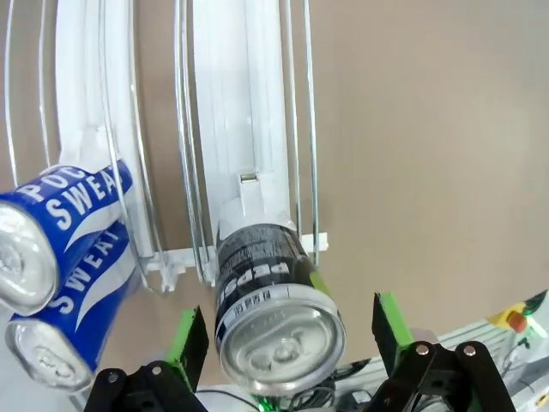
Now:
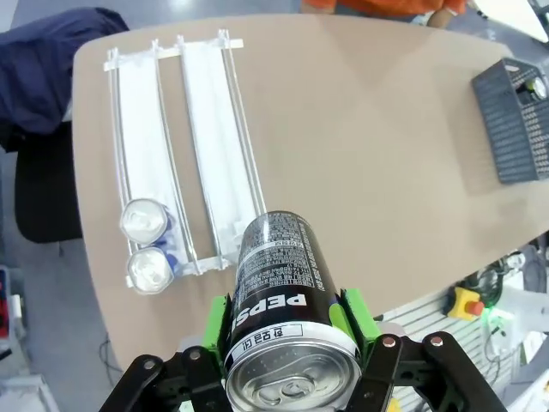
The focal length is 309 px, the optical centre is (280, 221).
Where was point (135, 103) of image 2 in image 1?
out of view
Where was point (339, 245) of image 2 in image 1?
[411, 248]
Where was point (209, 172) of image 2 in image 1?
[205, 87]
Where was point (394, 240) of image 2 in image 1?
[482, 248]
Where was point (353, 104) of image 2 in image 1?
[482, 20]
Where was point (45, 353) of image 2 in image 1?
hidden
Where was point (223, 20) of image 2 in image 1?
out of view
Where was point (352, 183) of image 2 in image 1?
[458, 150]
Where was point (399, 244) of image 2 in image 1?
[486, 253]
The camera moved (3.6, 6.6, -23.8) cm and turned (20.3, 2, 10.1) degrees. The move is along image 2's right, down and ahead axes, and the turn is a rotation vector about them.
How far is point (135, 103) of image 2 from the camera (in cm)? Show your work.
Match in image 1: out of view, so can't triangulate
Estimated depth ~ 44.0 cm
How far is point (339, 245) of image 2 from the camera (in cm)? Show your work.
Match in image 1: (411, 248)
Lens distortion: too large to triangulate
Estimated depth ~ 51.4 cm
